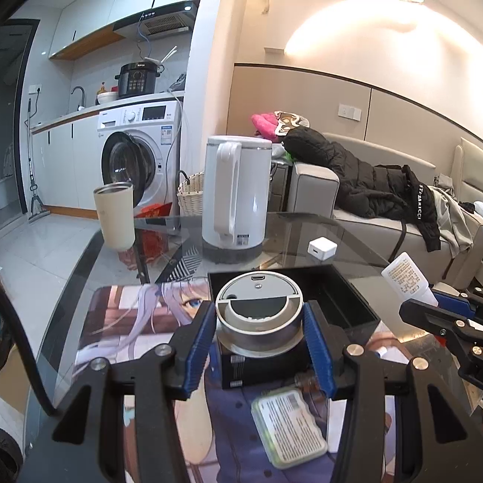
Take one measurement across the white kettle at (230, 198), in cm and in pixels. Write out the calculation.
True size ≈ 13.3 cm
Endpoints: (203, 196), (267, 201)
Apparent size = √((267 − 203)² + (201 − 196)²) = 64 px
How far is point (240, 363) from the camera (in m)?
0.184
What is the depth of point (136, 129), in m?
1.035
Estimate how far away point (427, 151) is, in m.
1.372
